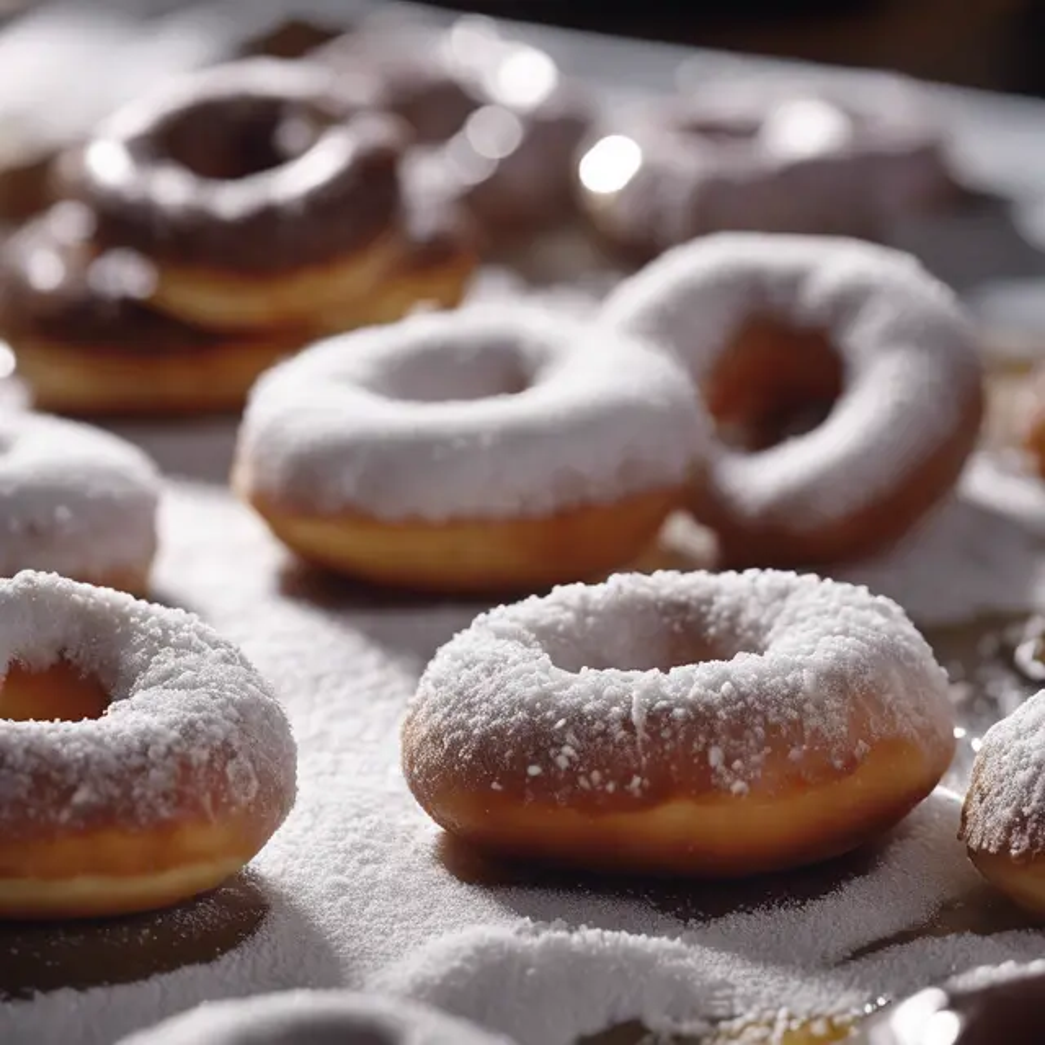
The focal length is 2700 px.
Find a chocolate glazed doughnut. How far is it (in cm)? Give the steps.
Location: (250, 193)
Edge pixels: (64, 177), (397, 203)
Size in the image = sqrt((397 - 64)^2 + (203 - 177)^2) = 334 px
True size ≈ 7.7 cm
Depth = focal length * true size / size in the image = 2700 * 7.7 / 334 = 62.2 cm
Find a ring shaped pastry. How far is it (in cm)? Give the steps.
Location: (678, 722)
Edge pixels: (404, 737), (947, 707)
Size in the image = sqrt((947 - 404)^2 + (737 - 707)^2) = 544 px
True size ≈ 8.7 cm
Depth = focal length * true size / size in the image = 2700 * 8.7 / 544 = 43.2 cm
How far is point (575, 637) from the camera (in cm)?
45.6
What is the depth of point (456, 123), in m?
0.81
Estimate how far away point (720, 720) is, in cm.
42.8
